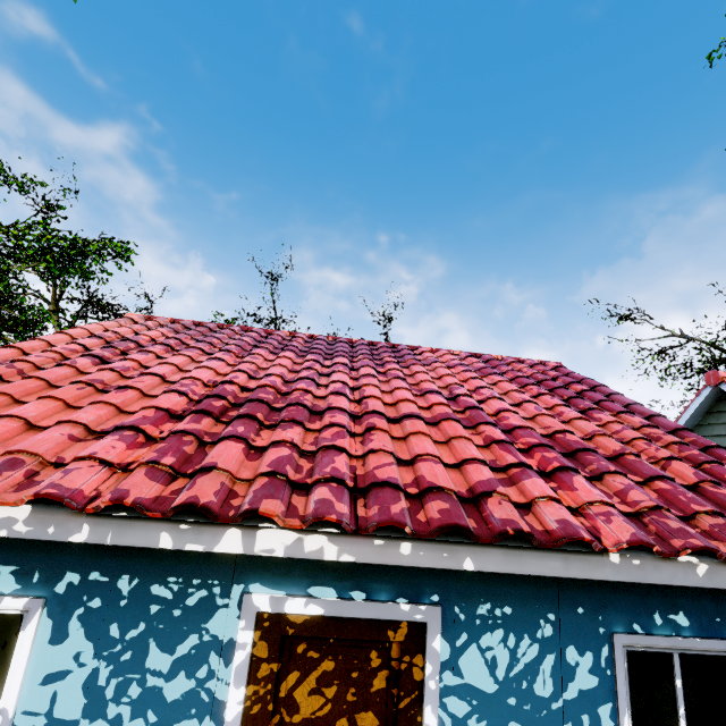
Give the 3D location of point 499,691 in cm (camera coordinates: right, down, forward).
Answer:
(120, 288, 318)

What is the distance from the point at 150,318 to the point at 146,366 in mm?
3695

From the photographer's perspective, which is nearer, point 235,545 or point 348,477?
point 235,545

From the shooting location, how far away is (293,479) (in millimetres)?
3229

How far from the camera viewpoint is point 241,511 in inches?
108

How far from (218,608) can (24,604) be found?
1552 mm

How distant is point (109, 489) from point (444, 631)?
10.1 ft

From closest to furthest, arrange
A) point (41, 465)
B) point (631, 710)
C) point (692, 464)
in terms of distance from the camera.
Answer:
point (41, 465) < point (631, 710) < point (692, 464)

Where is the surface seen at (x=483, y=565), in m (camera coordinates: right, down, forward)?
(0.94, 1.58, 2.83)

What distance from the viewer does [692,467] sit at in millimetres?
4320

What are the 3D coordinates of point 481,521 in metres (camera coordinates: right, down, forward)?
(0.99, 1.33, 3.05)

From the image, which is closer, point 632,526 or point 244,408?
point 632,526

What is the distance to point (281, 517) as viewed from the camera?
9.01 feet

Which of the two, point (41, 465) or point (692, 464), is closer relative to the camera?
point (41, 465)

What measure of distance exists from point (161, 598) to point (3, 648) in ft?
4.06

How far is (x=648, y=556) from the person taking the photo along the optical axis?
117 inches

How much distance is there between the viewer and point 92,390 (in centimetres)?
440

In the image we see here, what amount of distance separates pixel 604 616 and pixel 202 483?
3.85 metres

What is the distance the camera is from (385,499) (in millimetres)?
3016

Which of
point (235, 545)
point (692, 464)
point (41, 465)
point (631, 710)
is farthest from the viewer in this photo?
point (692, 464)

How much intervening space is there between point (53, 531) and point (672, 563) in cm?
478

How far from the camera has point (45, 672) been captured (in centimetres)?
292

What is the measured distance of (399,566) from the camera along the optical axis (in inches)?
132
